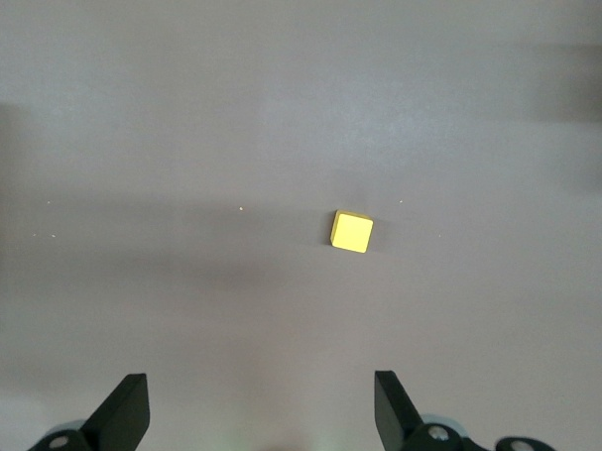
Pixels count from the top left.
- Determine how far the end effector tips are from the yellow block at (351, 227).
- 41.1 centimeters.
